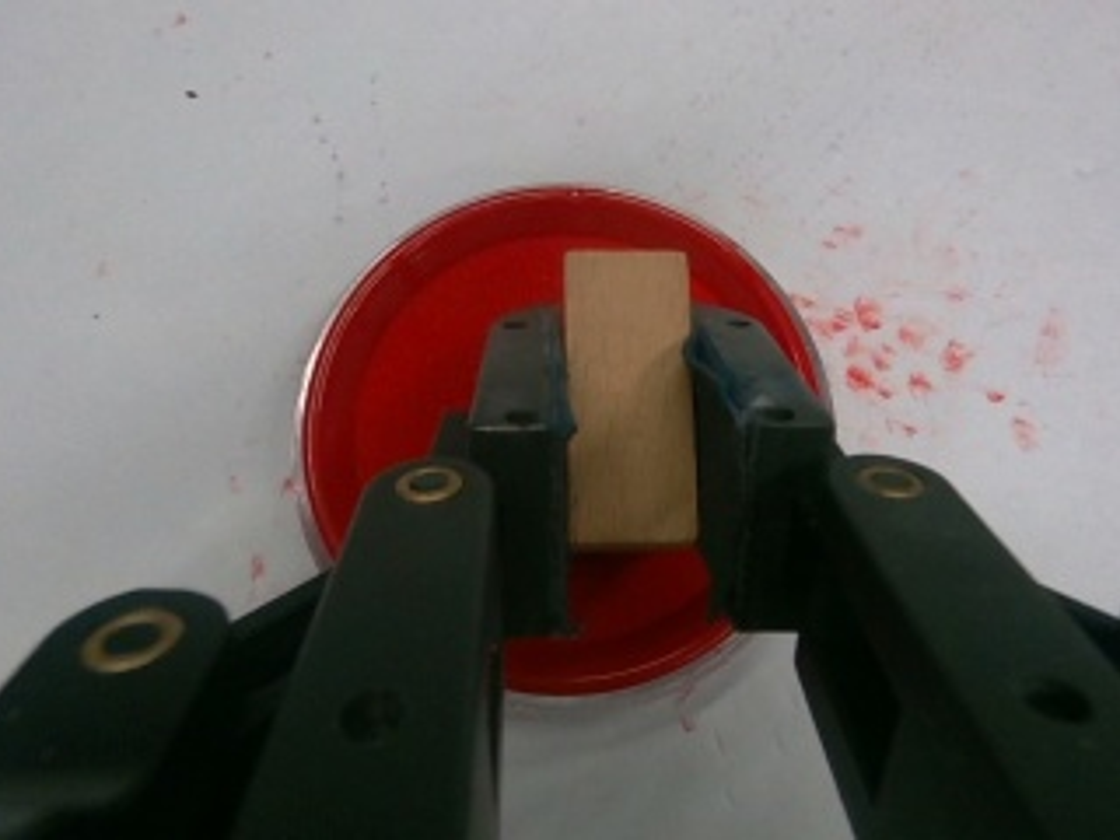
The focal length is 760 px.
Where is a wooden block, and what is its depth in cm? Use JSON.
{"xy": [635, 512], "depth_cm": 9.6}
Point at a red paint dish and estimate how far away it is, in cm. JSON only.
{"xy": [470, 271], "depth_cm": 11.9}
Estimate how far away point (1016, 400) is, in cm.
12.8
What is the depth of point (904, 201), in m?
0.136
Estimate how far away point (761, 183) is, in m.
0.137
